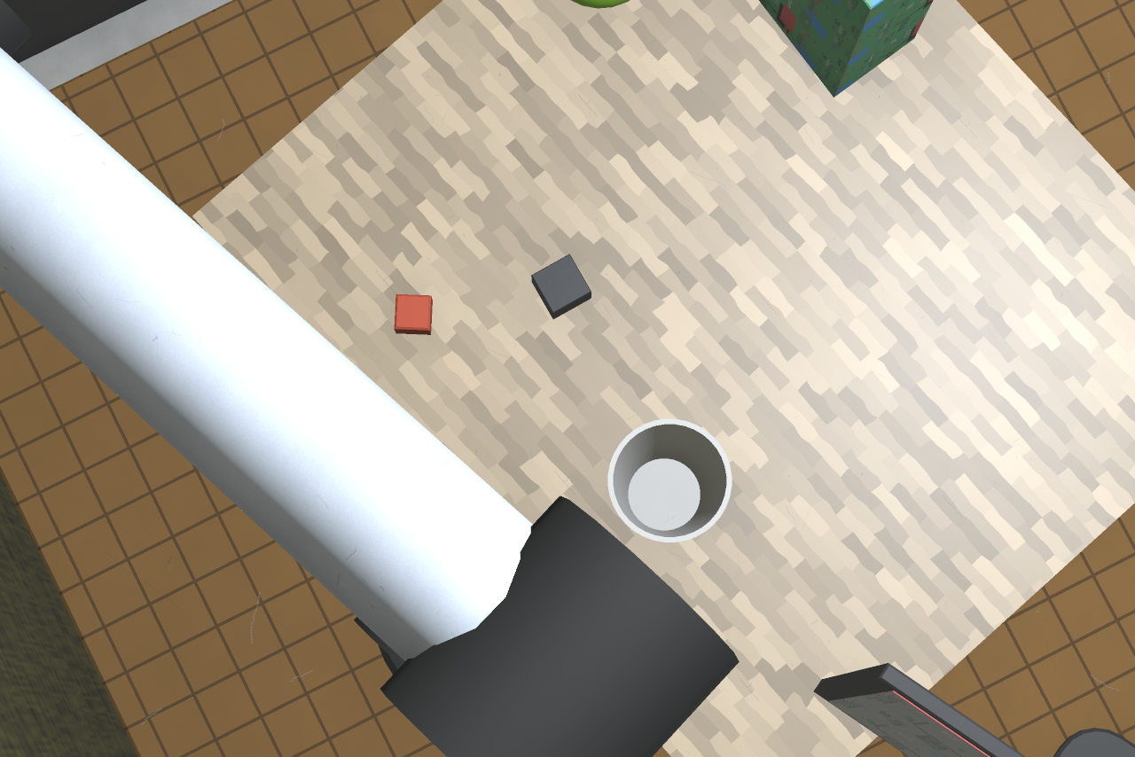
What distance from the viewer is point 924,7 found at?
160.2 centimetres

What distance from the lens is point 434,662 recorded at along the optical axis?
0.944 metres

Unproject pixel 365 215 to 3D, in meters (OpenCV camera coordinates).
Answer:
(-0.122, -0.098, 1.674)

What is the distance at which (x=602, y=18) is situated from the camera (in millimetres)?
1690

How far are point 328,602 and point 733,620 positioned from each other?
0.240m

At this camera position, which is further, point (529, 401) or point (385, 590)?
point (529, 401)

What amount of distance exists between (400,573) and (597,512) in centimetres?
70.3

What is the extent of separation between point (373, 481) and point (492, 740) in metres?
0.101

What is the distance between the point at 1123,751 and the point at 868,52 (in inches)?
17.11

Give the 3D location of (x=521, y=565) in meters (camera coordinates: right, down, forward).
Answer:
(-0.016, 0.064, 0.949)

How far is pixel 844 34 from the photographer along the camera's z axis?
1562 millimetres

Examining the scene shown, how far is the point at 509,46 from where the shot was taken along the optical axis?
1687 mm

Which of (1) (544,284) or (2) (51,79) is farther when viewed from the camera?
(2) (51,79)

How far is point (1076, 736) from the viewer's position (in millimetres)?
1627

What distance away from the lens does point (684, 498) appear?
1648 mm

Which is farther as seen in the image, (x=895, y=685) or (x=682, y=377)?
(x=682, y=377)

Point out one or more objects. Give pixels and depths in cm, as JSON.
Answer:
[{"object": "cube", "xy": [561, 286], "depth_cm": 164.2}]

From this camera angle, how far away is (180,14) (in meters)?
2.496
